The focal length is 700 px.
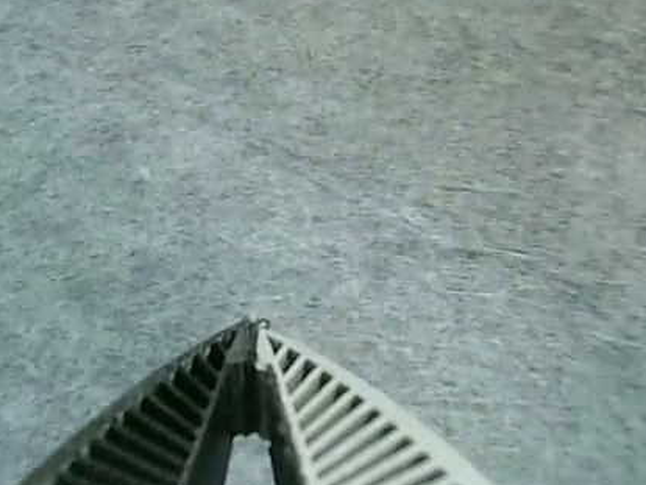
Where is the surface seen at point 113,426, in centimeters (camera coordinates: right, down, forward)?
(-3.0, 2.6, 9.9)

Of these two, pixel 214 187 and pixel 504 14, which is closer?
pixel 214 187

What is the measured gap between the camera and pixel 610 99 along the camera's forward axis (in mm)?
258

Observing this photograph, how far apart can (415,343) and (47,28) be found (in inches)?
7.39

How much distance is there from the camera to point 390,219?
0.23 metres

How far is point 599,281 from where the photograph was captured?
21.9 centimetres

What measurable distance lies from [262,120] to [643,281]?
0.14 meters

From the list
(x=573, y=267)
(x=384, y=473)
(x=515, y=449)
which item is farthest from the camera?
(x=573, y=267)

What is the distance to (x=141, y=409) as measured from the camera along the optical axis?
0.345 ft

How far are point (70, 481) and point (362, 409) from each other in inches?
1.62

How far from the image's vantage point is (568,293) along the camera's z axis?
21.7 cm

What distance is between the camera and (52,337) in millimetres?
205

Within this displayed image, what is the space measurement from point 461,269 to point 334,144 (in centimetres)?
6.2

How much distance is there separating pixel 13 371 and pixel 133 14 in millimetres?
150

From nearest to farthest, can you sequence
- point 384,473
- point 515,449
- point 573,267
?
point 384,473, point 515,449, point 573,267

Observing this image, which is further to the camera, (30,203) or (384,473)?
(30,203)

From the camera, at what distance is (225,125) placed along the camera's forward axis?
248 mm

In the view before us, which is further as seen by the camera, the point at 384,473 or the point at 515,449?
the point at 515,449

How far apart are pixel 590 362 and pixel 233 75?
15.6 cm

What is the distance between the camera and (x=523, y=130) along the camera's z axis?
9.84 inches

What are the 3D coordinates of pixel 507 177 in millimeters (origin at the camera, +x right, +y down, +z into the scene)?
(62, -22, 239)

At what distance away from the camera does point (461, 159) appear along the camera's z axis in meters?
0.24

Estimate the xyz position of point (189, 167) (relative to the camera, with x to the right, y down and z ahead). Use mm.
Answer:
(-46, -26, 238)
